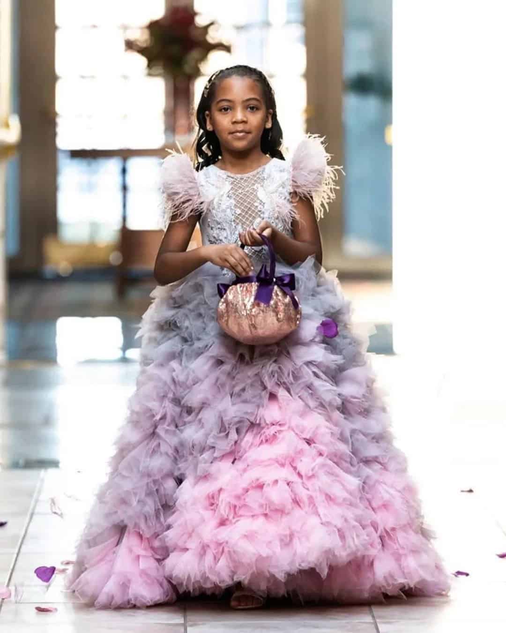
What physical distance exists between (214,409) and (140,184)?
12.0 metres

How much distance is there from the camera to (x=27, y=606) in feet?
13.6

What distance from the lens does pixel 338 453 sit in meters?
4.06

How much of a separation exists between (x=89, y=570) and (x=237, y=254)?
71 centimetres

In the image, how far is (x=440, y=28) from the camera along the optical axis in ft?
26.1

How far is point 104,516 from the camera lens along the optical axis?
419 cm

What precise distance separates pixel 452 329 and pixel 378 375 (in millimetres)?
3395

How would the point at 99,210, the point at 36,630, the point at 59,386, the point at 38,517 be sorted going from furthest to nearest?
the point at 99,210 → the point at 59,386 → the point at 38,517 → the point at 36,630

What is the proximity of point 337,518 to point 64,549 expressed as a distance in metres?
1.12

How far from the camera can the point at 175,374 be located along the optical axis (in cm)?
421

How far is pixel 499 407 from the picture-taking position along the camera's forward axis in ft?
25.5

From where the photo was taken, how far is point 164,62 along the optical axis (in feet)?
46.9

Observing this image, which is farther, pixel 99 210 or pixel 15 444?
pixel 99 210

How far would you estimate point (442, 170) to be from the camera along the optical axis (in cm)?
788

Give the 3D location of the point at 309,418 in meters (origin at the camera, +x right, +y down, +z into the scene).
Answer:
(0.11, 0.20, 4.08)

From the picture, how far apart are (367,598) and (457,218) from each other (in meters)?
3.82

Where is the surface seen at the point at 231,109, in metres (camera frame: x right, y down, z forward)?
(-0.04, -0.43, 4.31)

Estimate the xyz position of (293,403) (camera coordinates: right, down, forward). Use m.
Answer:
(0.08, 0.17, 4.10)

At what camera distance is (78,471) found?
20.4 feet

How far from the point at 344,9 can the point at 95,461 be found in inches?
394

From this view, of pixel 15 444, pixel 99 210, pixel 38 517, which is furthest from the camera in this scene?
pixel 99 210

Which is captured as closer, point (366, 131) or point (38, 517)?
point (38, 517)

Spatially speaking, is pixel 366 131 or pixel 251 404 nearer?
pixel 251 404
